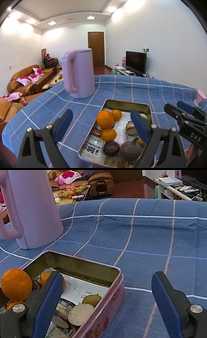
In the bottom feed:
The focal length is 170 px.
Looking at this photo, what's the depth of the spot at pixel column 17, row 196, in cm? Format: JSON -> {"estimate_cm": 33.0}
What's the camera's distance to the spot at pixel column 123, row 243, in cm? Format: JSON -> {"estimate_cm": 35.1}
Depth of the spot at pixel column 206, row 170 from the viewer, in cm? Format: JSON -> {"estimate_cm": 127.2}
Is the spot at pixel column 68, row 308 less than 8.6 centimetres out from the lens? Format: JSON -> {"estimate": false}
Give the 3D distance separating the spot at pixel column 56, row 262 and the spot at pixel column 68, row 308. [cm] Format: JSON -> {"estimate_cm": 12.2}
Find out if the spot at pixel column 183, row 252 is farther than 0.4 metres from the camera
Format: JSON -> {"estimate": false}
